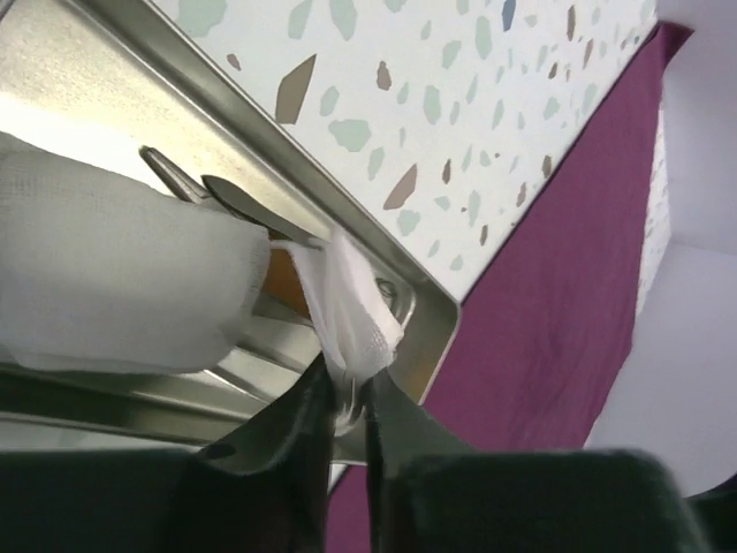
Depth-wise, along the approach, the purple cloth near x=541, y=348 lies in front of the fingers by 15.5 centimetres.
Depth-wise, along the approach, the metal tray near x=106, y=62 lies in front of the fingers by 3.2 centimetres.
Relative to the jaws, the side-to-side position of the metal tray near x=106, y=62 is 5.8 centimetres to the left.
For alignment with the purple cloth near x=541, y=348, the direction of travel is right.
